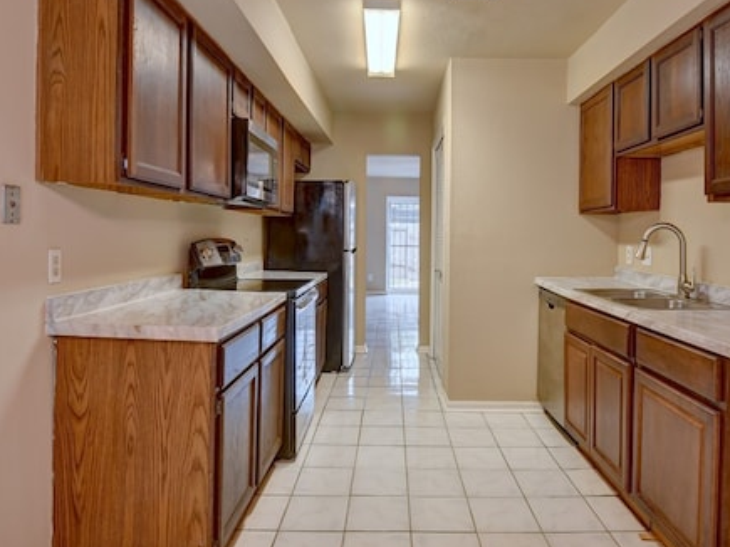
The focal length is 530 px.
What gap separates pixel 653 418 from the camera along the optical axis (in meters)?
2.04

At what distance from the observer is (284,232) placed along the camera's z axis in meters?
4.62

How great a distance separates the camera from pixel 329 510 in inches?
93.8

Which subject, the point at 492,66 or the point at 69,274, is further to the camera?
the point at 492,66

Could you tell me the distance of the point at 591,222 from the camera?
353 centimetres

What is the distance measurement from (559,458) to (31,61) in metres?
2.95

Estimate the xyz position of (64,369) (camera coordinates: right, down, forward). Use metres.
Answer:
(-0.99, 0.32, 1.84)

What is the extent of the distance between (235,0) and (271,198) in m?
1.47

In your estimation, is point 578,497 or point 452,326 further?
point 452,326

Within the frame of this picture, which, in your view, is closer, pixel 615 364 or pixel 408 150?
pixel 615 364

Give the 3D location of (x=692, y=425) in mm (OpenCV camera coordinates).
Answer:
(1120, 516, 1764)

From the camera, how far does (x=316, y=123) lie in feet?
14.2

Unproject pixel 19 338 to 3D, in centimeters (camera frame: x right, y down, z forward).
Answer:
(-105, 19, 169)

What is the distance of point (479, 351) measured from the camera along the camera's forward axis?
362 centimetres

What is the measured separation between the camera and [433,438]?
318 cm

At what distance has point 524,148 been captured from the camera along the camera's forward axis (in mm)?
3531

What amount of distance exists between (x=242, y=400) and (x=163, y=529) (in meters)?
0.49

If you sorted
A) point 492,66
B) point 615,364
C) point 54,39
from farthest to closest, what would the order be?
point 492,66, point 615,364, point 54,39

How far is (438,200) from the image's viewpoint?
15.5ft

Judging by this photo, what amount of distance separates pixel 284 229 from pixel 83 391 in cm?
289

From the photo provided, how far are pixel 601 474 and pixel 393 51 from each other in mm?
2633

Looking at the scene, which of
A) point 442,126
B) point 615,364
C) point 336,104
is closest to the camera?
point 615,364

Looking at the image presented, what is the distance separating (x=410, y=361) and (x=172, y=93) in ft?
11.8
